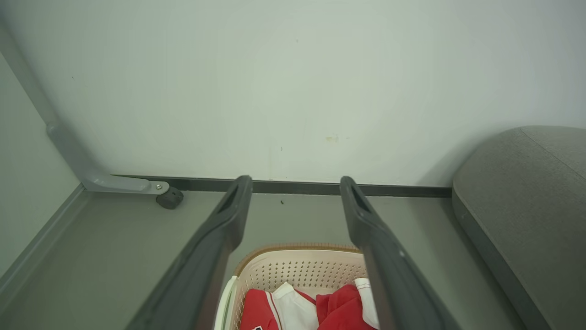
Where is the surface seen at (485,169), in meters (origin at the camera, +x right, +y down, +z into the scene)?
(0.468, -0.017, 0.533)

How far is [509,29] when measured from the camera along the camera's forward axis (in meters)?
0.402

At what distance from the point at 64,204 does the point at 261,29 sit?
584 millimetres

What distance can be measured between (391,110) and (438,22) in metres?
0.181

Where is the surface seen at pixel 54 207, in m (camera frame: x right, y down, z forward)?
(-0.533, 0.068, 0.457)

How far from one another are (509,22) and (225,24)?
533mm

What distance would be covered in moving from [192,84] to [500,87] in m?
0.679

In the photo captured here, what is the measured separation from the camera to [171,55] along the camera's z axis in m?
0.409

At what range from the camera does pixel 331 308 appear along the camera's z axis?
1.346 feet

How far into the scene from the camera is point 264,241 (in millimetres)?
552

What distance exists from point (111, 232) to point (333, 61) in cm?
64.5

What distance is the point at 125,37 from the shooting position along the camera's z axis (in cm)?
38.2

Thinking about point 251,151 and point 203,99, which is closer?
point 203,99

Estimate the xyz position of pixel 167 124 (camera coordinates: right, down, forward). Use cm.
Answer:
(-29.7, -12.0, 50.6)

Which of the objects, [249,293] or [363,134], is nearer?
[249,293]

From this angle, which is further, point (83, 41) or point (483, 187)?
point (483, 187)

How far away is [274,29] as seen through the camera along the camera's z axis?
391 mm

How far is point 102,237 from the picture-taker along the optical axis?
51.0cm

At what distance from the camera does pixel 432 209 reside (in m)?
0.696

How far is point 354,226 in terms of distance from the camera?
3.49 inches

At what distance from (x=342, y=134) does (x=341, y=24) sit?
0.775 feet
